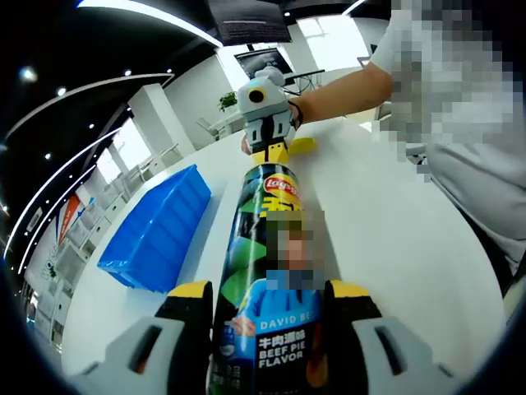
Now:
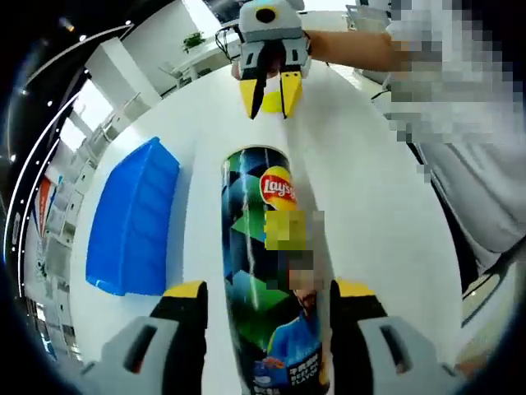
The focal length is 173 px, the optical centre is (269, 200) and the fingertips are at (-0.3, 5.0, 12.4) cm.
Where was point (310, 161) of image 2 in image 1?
[319, 184]
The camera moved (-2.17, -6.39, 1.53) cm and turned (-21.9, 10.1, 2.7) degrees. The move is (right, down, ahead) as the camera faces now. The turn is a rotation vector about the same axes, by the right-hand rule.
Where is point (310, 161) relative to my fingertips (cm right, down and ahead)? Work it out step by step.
Match in image 1: (319, 184)
Lens distortion: small
Without the rotation = (319, 184) rotated by (21.9, -10.1, -2.7) degrees = (288, 111)
Parallax in y = 111 − 161 = -50 px
Pixels from centre = 111 − 200 = -89 px
Depth = (focal length × move down − pixels from centre × move ahead) ÷ parallax = (173 × (-6.39) − (-89) × 1.53) ÷ (-50) = (-1105.47 − (-136.17)) ÷ (-50) = -969.3 ÷ (-50) = 19.4 cm
Right of the camera ≈ 4.8 cm
Down from the camera ≈ -4.5 cm
From the fingertips = (right, down, depth) − fingertips = (4.8, -4.5, 19.4) − (-0.3, 5.0, 12.4) = (5.1, -9.5, 7.0) cm
If I closed now, would that point be between the fingertips? no
